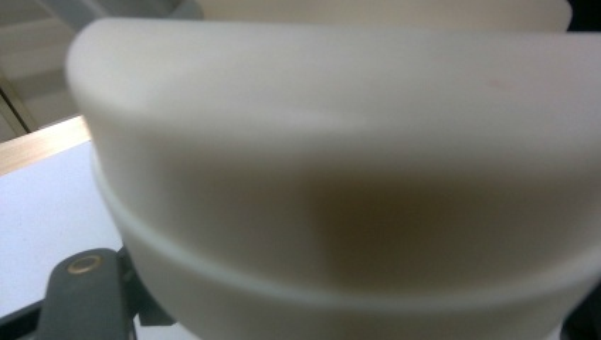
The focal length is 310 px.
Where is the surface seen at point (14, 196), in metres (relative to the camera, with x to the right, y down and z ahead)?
(-0.174, 0.016, 0.185)

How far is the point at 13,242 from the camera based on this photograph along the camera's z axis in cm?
15.8

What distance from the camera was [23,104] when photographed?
107.6cm

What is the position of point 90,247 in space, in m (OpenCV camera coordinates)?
(-0.107, 0.039, 0.156)

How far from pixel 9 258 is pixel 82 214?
1.39 inches

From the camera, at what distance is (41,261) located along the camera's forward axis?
0.15m

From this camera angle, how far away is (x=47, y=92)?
1119 millimetres

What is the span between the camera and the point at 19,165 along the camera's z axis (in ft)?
0.83

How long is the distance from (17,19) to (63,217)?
4.052 ft

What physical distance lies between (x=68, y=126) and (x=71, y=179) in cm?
13.6

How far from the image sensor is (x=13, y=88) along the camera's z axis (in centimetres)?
103.9

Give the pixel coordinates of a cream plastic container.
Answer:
[340, 176]

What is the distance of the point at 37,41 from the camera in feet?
3.42

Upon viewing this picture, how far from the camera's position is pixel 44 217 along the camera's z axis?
0.17m
